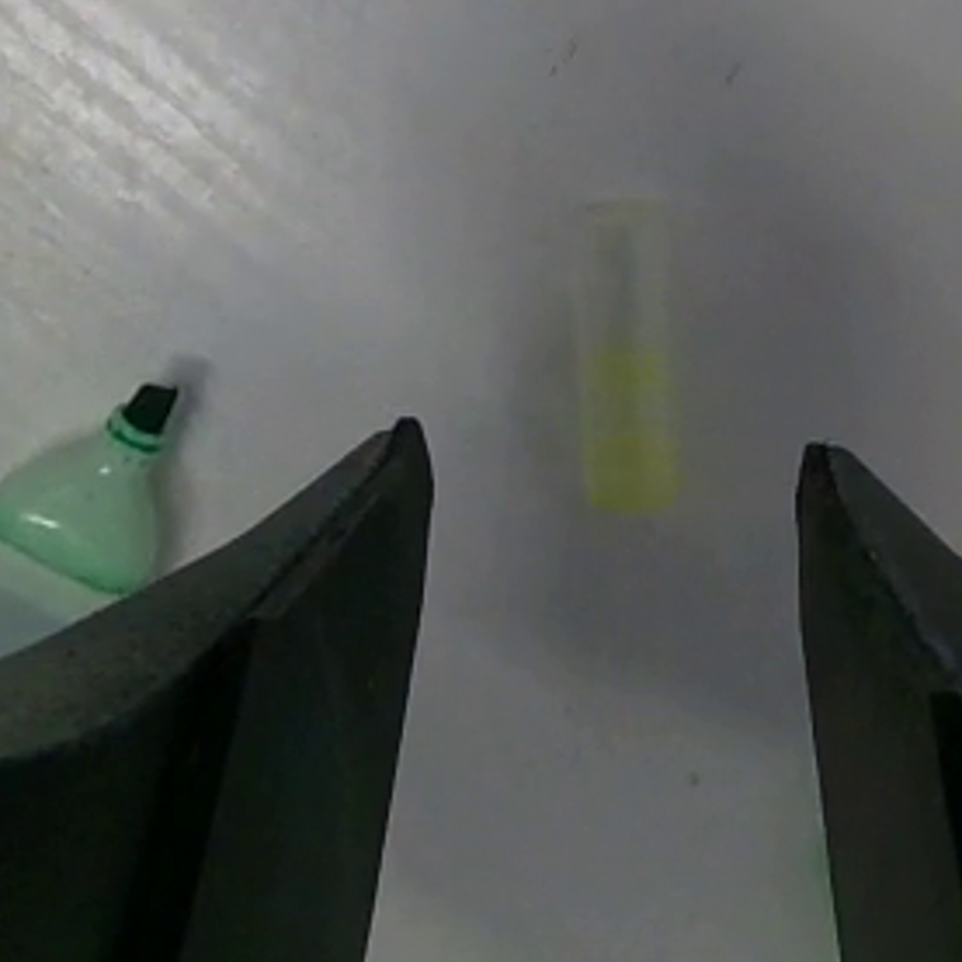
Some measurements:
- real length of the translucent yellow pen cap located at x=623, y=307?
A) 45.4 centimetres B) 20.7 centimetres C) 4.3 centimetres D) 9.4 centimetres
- C) 4.3 centimetres
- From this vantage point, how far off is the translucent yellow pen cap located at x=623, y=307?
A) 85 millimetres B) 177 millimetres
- B) 177 millimetres
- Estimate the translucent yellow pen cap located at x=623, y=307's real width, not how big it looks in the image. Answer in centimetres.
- 1.1 centimetres.
